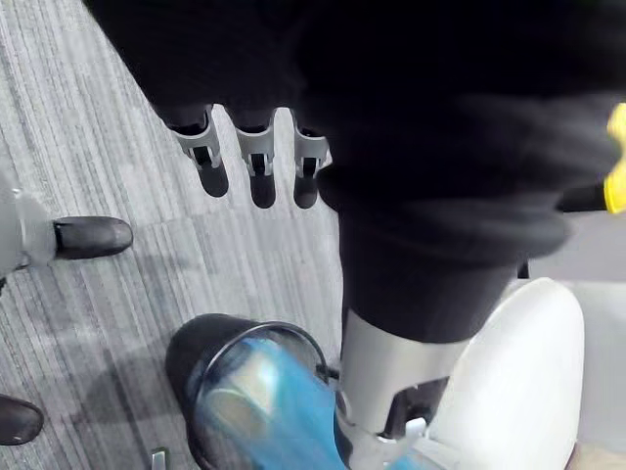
Which is nearer in depth, point (290, 328) or point (235, 272)?
point (290, 328)
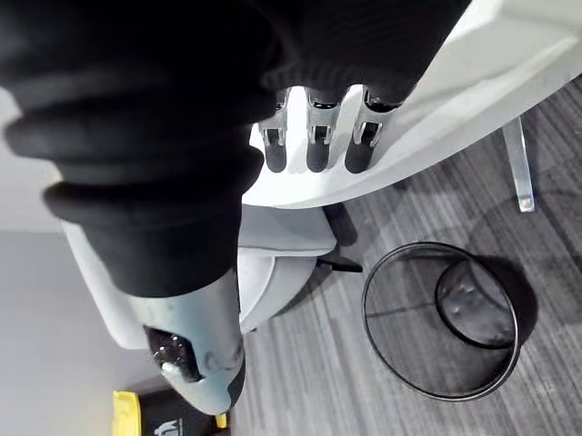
Which is nearer in depth, point (451, 150) or point (485, 328)?
point (451, 150)
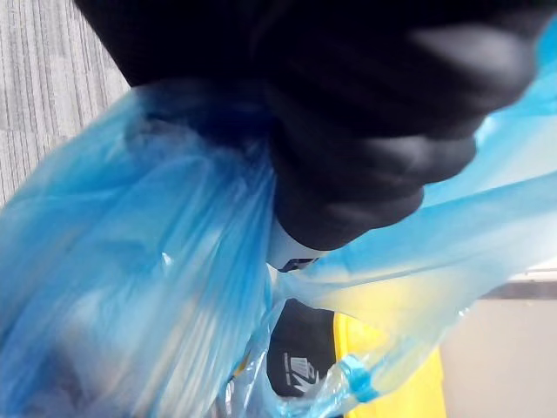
Which is nearer in depth, point (74, 339) or point (248, 283)?
point (74, 339)
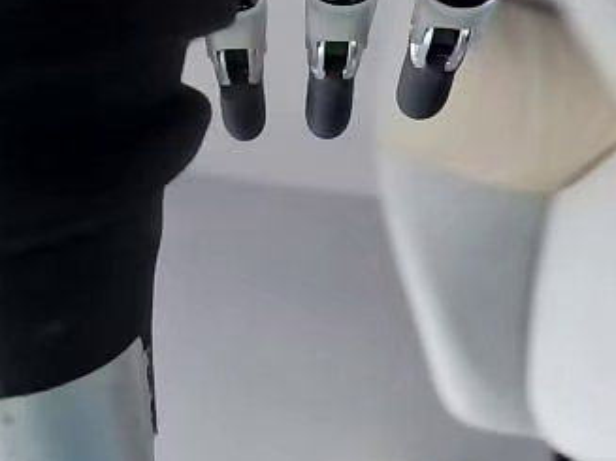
Which is nearer in depth, point (332, 55) or point (17, 369)?
point (17, 369)
